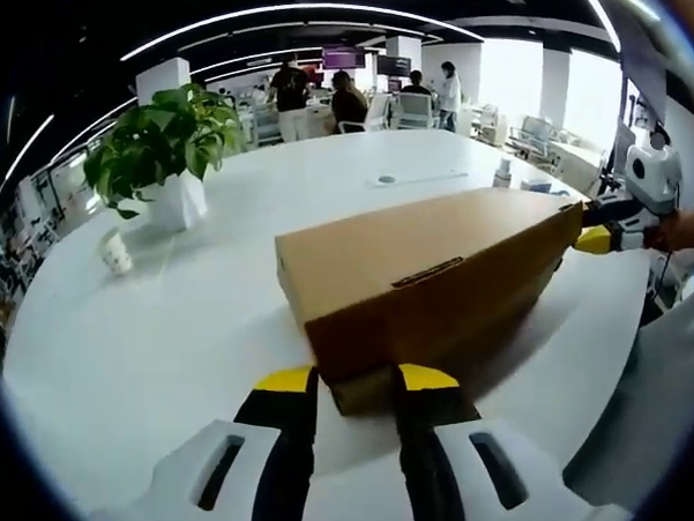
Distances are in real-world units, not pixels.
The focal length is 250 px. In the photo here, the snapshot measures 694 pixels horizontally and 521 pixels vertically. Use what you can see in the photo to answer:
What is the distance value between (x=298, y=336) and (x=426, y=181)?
0.459 meters

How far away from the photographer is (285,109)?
7.690 feet

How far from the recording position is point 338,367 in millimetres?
106

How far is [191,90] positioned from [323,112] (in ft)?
9.273

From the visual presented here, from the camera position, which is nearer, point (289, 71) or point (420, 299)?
point (420, 299)

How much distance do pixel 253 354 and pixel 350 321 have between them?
18.1cm

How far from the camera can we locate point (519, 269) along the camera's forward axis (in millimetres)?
141

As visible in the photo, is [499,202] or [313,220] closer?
[499,202]

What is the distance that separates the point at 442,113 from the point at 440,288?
3754 millimetres

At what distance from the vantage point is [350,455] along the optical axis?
0.153 meters

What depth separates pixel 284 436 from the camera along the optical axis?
59 millimetres

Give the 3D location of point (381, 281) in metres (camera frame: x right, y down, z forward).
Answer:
(0.015, 0.009, 0.108)

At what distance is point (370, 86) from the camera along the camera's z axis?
3.198 meters

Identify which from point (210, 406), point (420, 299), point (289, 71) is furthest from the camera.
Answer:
point (289, 71)

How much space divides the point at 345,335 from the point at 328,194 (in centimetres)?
43.8

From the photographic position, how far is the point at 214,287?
31.1 cm

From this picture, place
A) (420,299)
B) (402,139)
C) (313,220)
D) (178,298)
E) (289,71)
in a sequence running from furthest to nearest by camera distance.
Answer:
(289,71)
(402,139)
(313,220)
(178,298)
(420,299)

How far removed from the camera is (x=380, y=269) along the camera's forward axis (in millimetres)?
117

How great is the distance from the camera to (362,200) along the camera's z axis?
1.540 ft

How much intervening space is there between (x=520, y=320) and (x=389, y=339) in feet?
0.743

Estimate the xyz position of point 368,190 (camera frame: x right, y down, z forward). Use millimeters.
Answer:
(46, -151, 506)

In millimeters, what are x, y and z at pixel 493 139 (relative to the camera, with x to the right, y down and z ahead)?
(2487, -2082, 3223)

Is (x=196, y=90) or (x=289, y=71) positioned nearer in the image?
(x=196, y=90)
